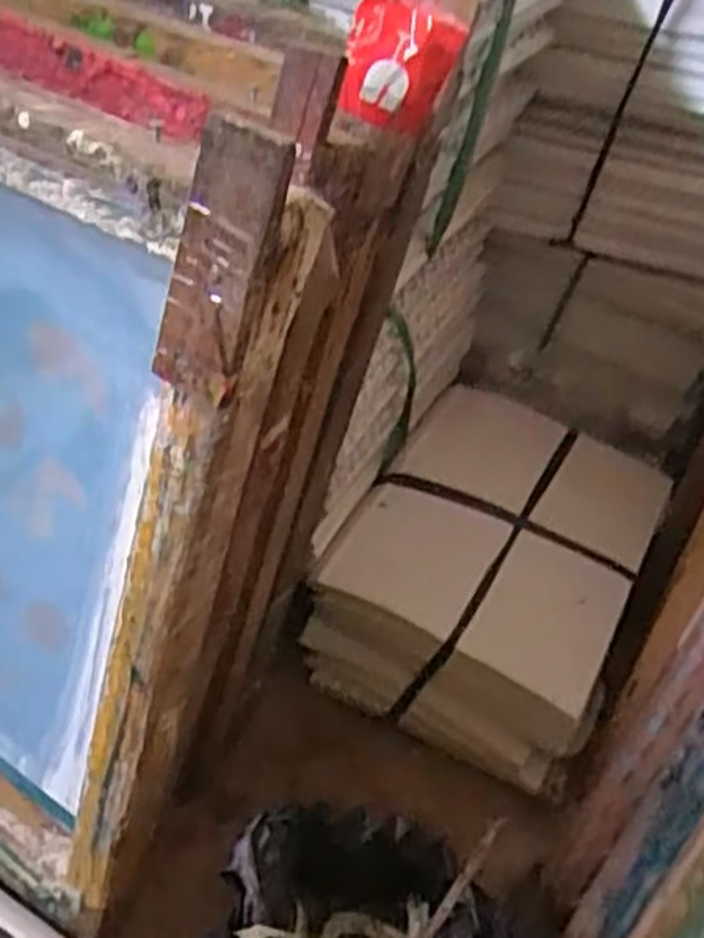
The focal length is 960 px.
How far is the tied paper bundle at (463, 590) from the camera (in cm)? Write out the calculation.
Endpoints: (566, 426), (413, 735)
Real span ≈ 27.2 cm
Span in pixels = sqrt((566 - 413)^2 + (735 - 426)^2) = 345 px
Distance = focal length * real span / span in pixels = 960 * 27.2 / 345 = 75.7 cm
